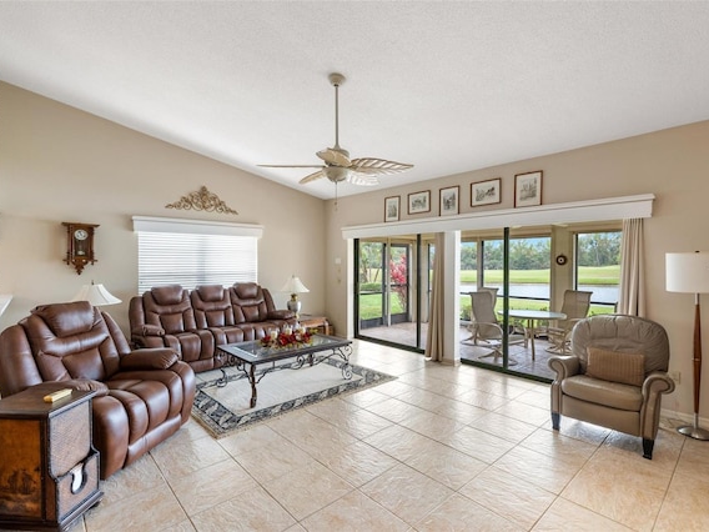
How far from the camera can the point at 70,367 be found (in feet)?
9.24

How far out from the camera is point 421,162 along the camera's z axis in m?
4.85

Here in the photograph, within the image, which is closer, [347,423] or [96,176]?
[347,423]

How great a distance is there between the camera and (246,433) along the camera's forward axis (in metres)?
3.11

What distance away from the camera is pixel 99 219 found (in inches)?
189

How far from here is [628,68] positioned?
8.60ft

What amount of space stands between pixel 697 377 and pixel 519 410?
57.2 inches

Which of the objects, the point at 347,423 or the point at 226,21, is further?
the point at 347,423

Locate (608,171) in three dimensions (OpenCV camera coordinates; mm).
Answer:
(2648, -982, 3836)

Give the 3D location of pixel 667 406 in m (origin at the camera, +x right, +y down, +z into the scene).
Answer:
(3.01, 1.35, 3.54)

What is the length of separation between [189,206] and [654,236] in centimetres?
581

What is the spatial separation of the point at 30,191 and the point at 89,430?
3.64 metres

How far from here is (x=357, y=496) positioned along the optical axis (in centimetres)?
231

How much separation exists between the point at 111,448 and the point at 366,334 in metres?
4.87

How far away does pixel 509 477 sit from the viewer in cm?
251

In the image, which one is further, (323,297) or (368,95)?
(323,297)

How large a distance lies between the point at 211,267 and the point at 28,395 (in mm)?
3882

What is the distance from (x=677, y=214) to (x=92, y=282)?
658 cm

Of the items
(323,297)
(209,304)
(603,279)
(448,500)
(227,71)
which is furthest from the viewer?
(323,297)

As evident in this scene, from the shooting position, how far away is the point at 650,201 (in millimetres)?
3533

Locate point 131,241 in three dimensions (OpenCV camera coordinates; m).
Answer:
(-3.09, -0.34, 5.07)

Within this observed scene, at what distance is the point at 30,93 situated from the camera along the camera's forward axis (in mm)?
4310

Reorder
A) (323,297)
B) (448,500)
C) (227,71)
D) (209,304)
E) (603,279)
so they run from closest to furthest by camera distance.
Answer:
1. (448,500)
2. (227,71)
3. (603,279)
4. (209,304)
5. (323,297)
